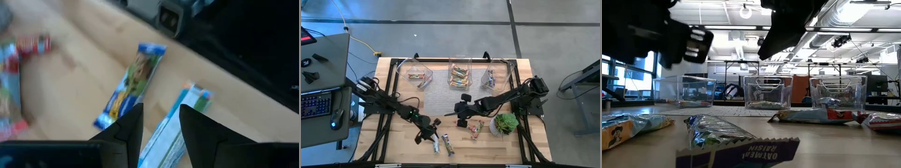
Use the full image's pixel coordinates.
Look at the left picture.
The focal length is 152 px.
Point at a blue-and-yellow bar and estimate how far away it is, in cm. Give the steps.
Pixel: (133, 84)
Edge pixels: (121, 81), (144, 94)
Apparent span = sqrt((144 - 121)**2 + (94 - 81)**2) = 26 px
Real span ~ 3.2 cm
Distance = focal length * real span / apparent span = 152 * 3.2 / 26 = 18.7 cm
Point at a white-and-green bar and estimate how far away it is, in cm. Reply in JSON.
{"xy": [168, 133], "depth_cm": 14.9}
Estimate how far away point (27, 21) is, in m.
0.306
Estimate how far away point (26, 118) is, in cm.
18.1
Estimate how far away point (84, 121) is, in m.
0.177
